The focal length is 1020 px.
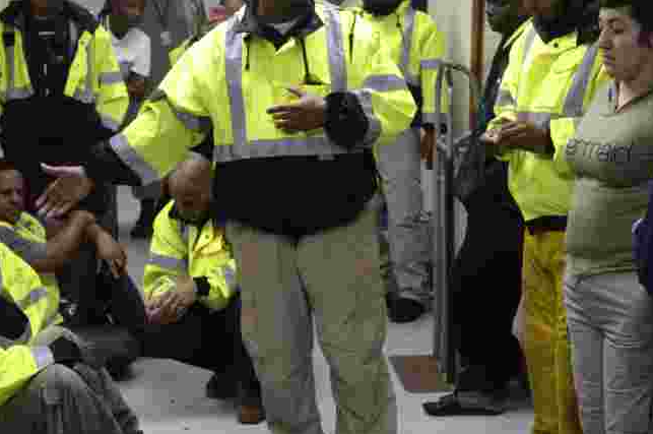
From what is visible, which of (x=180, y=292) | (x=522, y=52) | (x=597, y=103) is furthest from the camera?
(x=180, y=292)

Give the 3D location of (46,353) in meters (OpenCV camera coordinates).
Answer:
(-0.72, 0.35, 2.61)

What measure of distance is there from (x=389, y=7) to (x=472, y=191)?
1.91 meters

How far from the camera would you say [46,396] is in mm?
2557

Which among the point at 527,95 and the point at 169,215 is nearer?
the point at 527,95

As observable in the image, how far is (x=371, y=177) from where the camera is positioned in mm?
2776

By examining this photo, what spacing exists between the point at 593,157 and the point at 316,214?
0.79 m

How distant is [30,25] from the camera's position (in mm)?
4246

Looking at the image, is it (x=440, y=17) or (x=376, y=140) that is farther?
(x=440, y=17)

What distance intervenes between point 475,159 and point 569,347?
0.94 meters

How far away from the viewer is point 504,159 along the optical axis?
8.75ft

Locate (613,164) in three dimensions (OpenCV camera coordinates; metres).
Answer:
(0.59, -0.11, 2.10)

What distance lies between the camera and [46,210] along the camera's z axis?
2649mm

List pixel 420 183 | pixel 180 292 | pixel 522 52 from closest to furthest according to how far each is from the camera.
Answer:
pixel 522 52 → pixel 180 292 → pixel 420 183

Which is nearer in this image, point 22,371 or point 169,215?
point 22,371

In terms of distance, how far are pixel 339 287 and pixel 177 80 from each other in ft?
2.31

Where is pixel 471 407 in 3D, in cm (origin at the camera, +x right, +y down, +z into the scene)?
(50, 65, 349)

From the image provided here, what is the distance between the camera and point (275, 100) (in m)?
2.66

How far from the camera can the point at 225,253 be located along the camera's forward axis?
358 cm

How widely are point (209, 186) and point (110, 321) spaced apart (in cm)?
81

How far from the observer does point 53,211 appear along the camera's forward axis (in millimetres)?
2612

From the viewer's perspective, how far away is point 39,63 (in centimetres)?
425

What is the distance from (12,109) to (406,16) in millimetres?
1853
